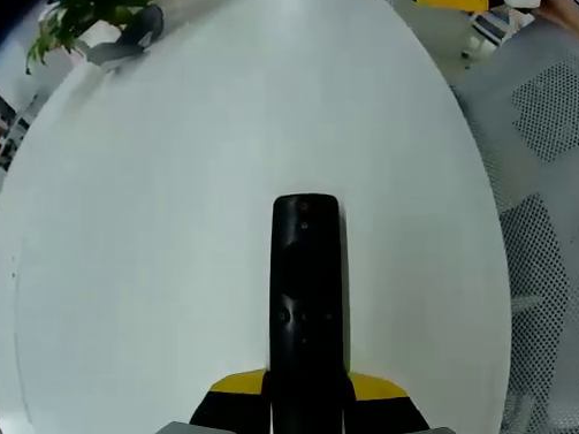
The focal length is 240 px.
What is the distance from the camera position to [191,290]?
14.0cm

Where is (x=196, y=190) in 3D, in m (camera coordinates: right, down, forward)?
(-0.068, -0.021, 0.167)

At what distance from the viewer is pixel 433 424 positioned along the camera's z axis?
8.7 cm

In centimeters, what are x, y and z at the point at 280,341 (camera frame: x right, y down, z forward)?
(-0.5, 5.7, 10.2)

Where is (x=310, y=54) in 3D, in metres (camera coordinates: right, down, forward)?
(0.018, -0.180, 0.224)

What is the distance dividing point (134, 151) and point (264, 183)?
149mm

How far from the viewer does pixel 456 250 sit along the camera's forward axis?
0.128 meters

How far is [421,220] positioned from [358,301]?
0.218 ft

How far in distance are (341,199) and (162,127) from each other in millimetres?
184

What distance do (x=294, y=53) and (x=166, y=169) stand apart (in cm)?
18.2

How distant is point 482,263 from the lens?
12.2 cm

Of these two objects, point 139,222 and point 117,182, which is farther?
point 117,182

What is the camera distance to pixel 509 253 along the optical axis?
12.3cm

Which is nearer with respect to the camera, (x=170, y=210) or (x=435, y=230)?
(x=435, y=230)

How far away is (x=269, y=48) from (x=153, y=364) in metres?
0.324

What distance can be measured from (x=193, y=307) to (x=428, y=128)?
220mm

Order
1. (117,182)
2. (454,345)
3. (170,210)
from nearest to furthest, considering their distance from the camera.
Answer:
1. (454,345)
2. (170,210)
3. (117,182)

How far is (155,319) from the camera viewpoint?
0.135 metres

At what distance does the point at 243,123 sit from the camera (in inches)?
7.38

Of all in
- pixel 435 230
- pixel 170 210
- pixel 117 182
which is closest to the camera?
pixel 435 230

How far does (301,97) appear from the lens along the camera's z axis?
0.634 ft

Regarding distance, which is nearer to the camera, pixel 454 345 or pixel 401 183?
pixel 454 345

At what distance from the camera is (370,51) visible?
0.221 meters
